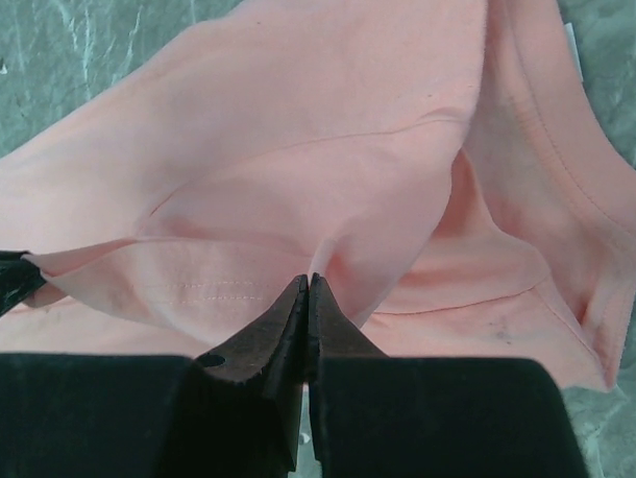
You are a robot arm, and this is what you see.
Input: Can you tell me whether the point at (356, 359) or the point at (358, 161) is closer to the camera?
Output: the point at (356, 359)
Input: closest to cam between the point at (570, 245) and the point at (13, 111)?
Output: the point at (570, 245)
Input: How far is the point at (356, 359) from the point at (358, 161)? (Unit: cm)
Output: around 18.4 cm
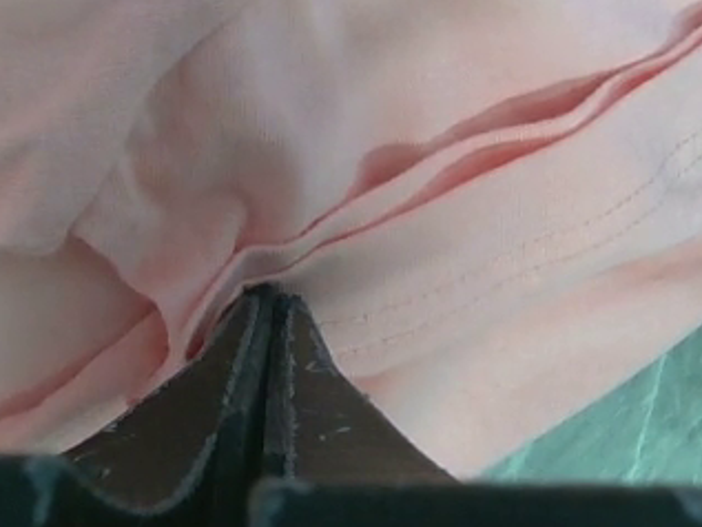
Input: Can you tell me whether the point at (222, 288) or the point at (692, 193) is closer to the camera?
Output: the point at (222, 288)
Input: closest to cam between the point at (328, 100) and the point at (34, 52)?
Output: the point at (34, 52)
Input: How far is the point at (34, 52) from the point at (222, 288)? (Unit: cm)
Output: around 4.7 cm
